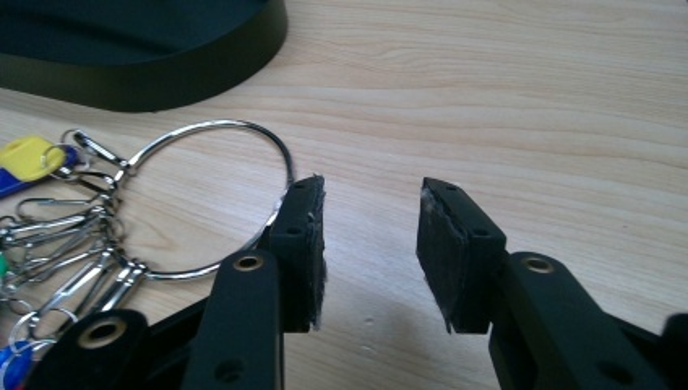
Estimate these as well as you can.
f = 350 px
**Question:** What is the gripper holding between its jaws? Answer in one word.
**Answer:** Nothing

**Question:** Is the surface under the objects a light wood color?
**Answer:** Yes, it is

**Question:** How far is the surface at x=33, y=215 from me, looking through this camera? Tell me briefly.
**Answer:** The surface at x=33, y=215 lies at roughly 16.0 cm from the camera.

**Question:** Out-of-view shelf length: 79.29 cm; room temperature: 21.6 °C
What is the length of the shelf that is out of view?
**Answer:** 79.29 cm

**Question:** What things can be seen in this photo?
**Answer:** A metal ring with clips and colored tags, a dark tray, gripper jaws, a wooden surface

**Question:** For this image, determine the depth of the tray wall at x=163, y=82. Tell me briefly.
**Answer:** From the viewpoint of this photo, the tray wall at x=163, y=82 is 17.9 cm away.

